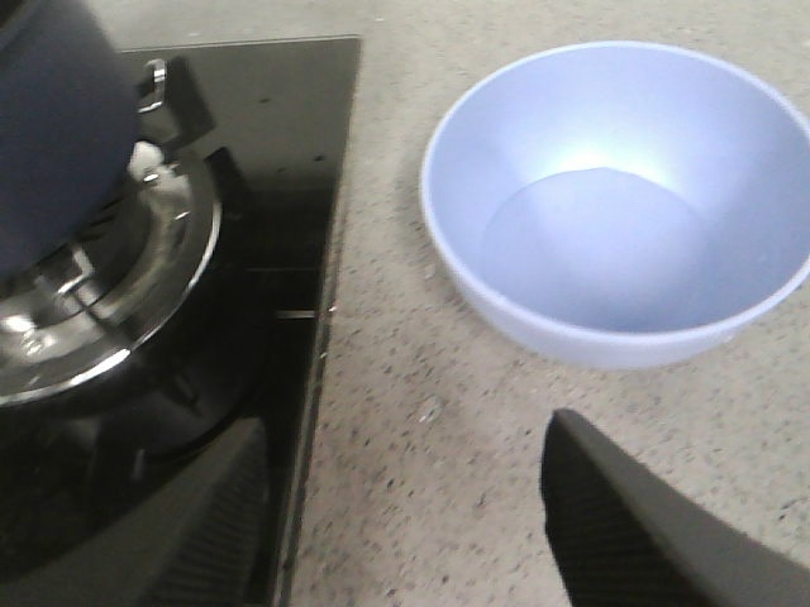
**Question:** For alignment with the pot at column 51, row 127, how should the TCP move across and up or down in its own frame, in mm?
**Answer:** left by 128 mm; up by 47 mm

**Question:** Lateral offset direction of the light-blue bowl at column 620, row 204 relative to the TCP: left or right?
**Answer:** right

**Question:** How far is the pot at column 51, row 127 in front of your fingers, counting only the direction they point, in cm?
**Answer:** 13.5 cm

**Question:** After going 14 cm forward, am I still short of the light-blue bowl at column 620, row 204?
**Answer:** yes

